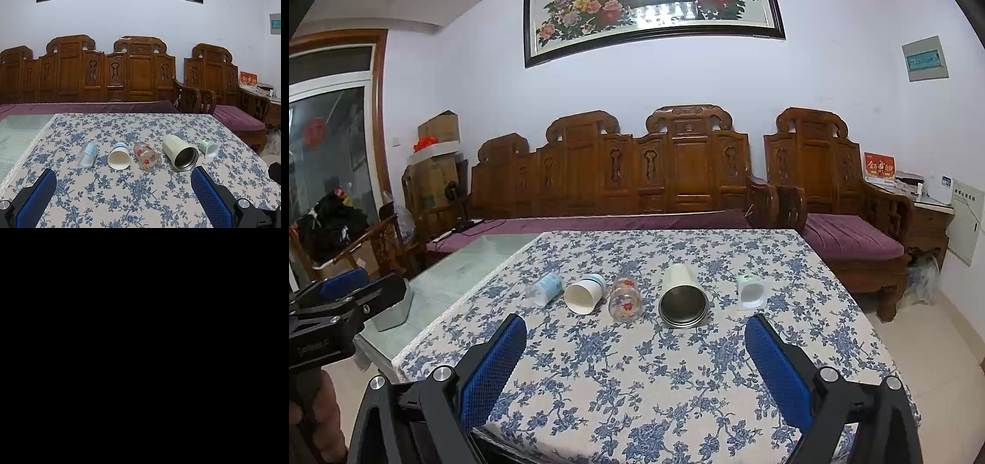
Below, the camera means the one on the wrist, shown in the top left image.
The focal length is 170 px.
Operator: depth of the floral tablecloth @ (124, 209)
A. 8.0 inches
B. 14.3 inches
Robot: B. 14.3 inches
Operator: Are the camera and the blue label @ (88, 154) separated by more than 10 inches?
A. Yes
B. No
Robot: A. Yes
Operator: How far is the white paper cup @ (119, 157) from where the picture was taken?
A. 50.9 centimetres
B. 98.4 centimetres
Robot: A. 50.9 centimetres
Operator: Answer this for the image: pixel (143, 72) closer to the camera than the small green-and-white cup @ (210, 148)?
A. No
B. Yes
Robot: A. No
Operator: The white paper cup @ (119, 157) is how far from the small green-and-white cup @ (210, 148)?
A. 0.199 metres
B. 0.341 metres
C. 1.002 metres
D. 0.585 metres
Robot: B. 0.341 metres
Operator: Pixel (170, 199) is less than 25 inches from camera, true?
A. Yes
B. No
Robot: A. Yes
